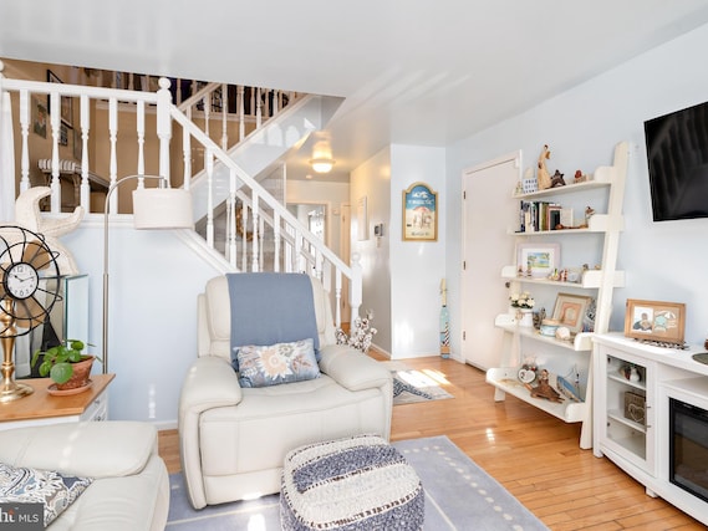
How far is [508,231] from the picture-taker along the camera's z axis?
332cm

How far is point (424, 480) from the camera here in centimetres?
217

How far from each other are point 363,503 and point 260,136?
3.44m

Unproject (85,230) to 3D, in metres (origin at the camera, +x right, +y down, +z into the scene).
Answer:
(-1.72, -0.22, 2.74)

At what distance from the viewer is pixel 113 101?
2814mm

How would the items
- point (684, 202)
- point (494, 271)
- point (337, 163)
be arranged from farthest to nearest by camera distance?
point (337, 163)
point (494, 271)
point (684, 202)

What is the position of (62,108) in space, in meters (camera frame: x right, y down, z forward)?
(-2.92, -1.57, 4.29)

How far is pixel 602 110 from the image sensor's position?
2.85m

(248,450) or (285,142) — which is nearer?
(248,450)

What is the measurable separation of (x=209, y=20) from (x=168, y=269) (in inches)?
60.3

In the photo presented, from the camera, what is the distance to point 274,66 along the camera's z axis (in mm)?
2831

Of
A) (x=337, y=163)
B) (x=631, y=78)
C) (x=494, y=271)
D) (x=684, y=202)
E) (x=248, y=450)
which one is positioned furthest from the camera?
(x=337, y=163)

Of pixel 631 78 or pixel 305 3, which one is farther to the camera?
pixel 631 78

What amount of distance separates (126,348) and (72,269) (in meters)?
0.68

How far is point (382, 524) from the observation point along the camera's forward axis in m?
1.36

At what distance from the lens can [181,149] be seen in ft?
16.4

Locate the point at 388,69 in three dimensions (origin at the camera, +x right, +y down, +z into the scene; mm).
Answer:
(231, -1306, 2833)

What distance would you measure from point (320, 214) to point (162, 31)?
483 centimetres

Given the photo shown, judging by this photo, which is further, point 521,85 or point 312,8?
point 521,85

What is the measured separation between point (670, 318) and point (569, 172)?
132cm

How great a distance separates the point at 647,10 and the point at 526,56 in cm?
65

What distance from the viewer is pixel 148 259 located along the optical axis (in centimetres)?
284

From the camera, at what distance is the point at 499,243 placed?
396 centimetres
